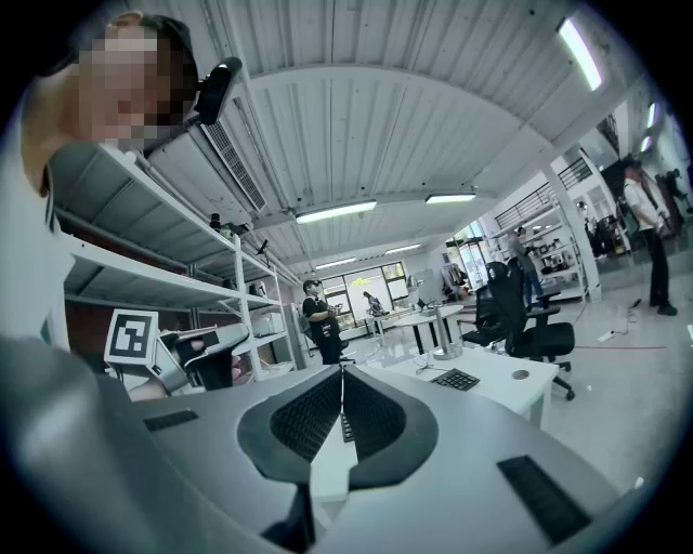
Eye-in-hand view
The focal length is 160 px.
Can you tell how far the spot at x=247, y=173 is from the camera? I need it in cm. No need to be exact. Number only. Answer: 140
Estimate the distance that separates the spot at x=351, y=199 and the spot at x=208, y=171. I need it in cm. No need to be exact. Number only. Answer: 213
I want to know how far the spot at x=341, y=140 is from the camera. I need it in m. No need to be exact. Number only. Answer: 1.55
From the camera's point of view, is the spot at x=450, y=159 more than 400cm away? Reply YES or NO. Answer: NO
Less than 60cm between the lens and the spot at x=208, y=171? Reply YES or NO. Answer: NO
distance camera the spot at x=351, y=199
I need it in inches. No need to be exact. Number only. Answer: 104
